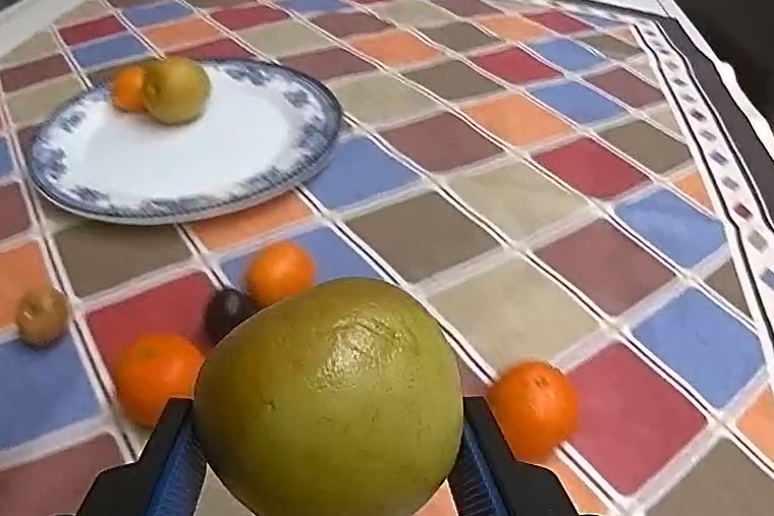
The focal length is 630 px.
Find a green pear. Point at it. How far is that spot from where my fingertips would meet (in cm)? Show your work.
Where the fingertips would meet: at (331, 418), depth: about 12.9 cm
Green pear: at (333, 410), depth: about 9.7 cm
Forward = object depth - fingertip depth = 9.7 - 12.9 = -3.2 cm
Right of the fingertips: about 0.0 cm
Down from the fingertips: about -1.0 cm
Straight-line distance = sqrt(forward^2 + right^2 + down^2) = sqrt((-3.2)^2 + 0.0^2 + (-1.0)^2) = 3.4 cm
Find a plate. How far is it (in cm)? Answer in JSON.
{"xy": [216, 166], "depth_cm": 39.9}
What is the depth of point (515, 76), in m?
0.519
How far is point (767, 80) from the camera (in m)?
0.575
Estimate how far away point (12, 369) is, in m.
0.272
